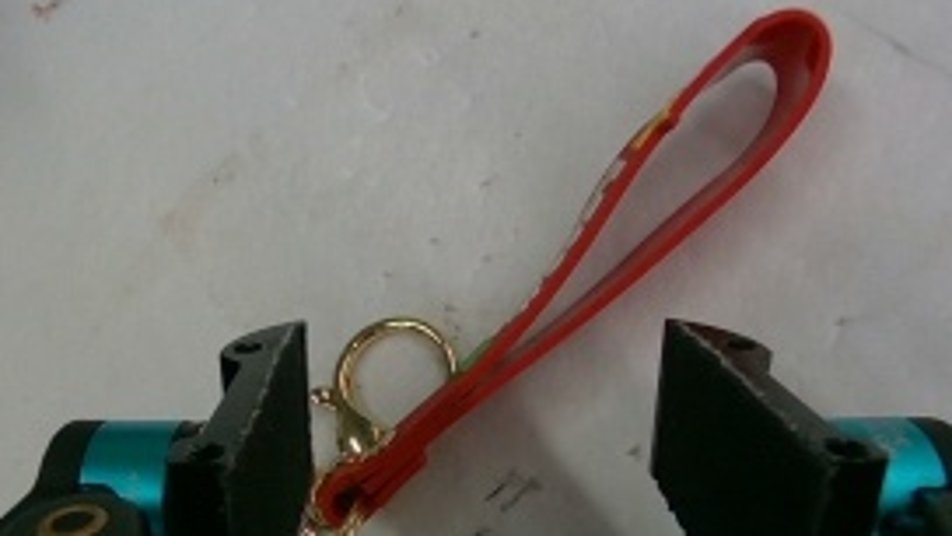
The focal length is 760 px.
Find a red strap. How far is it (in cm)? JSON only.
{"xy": [785, 43], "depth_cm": 12.9}
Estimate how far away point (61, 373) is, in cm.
16.7
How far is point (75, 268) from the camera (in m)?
0.175
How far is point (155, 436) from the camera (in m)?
0.081
